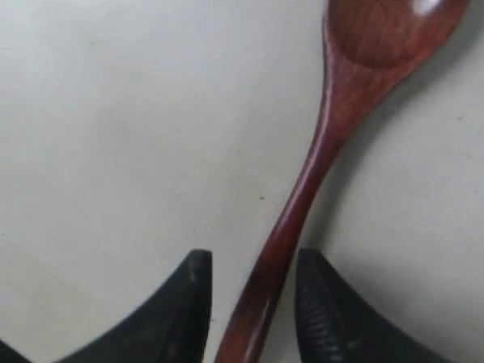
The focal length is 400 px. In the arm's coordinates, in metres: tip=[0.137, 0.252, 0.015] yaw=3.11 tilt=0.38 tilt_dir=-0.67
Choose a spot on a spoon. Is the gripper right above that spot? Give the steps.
Spoon: pixel (380, 36)
Going straight down, the gripper lands at: (265, 264)
Gap right in the picture ~ 0.032 m
Gap up in the picture ~ 0.071 m
Picture right, in the arm's axes = (cos(yaw), sin(yaw)) = (cos(3.11), sin(3.11)) = (-1.000, 0.032)
Picture up, in the arm's axes = (-sin(yaw), cos(yaw)) = (-0.032, -1.000)
Move = gap right * picture right + gap up * picture up = 0.032 * (-1.000, 0.032) + 0.071 * (-0.032, -1.000) = (-0.034, -0.070) m
Goal = tip + move = (0.137, 0.252) + (-0.034, -0.070) = (0.103, 0.182) m
Distance to move = sqrt((-0.034)**2 + (-0.070)**2) = 0.078 m
Lined up (within 0.02 m)? 0.078 >= 0.02, so no
